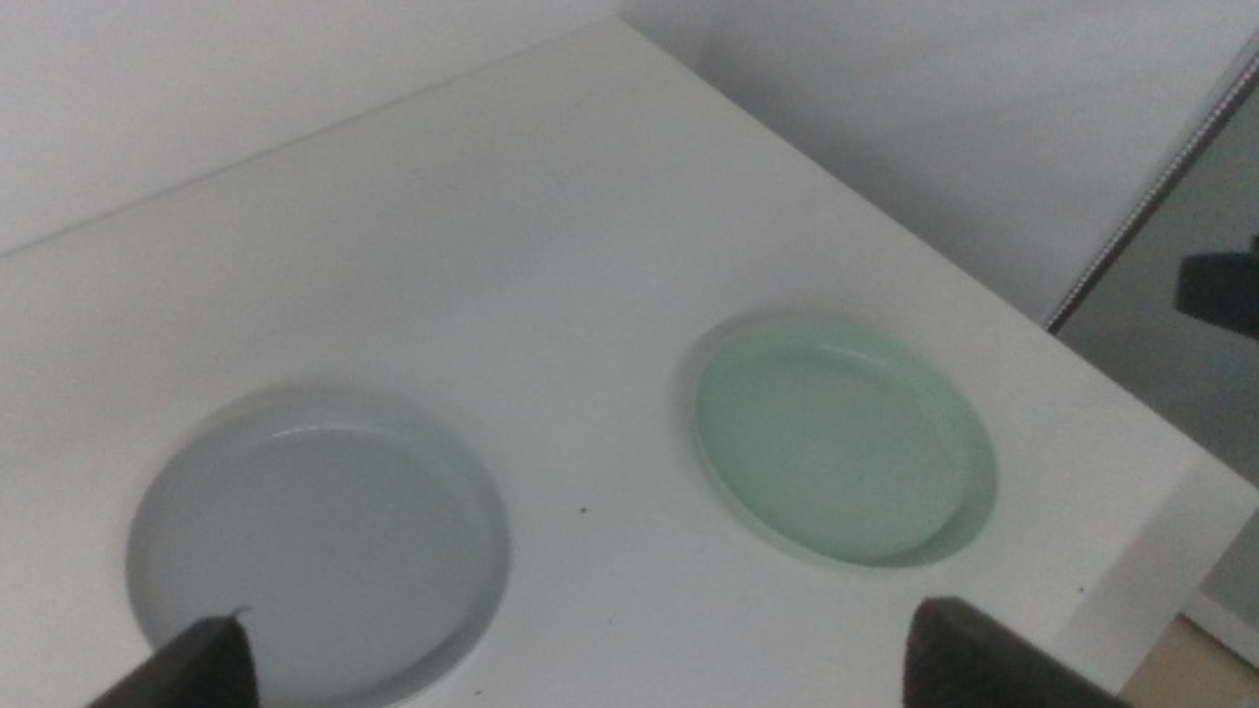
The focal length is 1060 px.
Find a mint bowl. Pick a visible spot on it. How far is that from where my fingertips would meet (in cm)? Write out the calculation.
Where the fingertips would meet: at (588, 675), depth ≈ 11.9 cm
Mint bowl: at (842, 439), depth ≈ 64.8 cm
Ahead = object depth - fingertip depth = 64.8 - 11.9 = 52.9 cm
Right of the fingertips ≈ 17.2 cm
Down from the fingertips ≈ -1.7 cm
Total distance = √(ahead² + right² + down²) = √(52.9² + 17.2² + (-1.7)²) = 55.7 cm
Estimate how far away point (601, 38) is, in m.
0.87
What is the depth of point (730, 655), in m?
0.55
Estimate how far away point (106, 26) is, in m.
0.59
